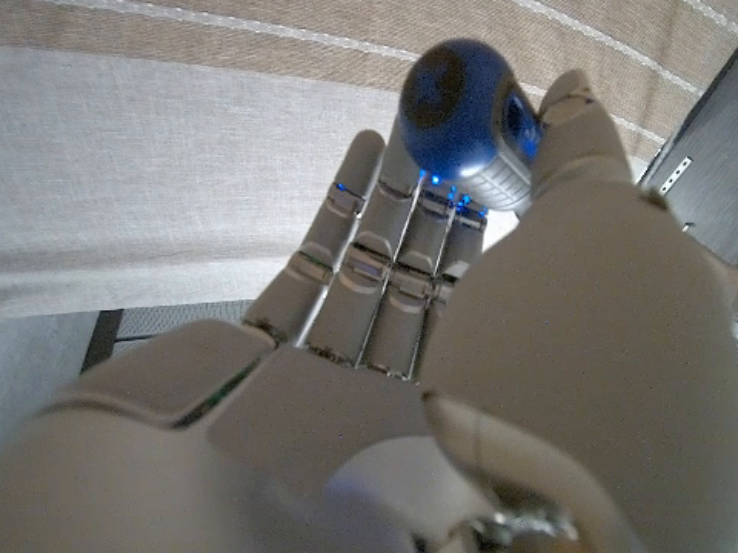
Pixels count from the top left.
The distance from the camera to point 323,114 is 22 in.
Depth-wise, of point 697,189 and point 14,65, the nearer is point 14,65.
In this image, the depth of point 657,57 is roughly 25 in.
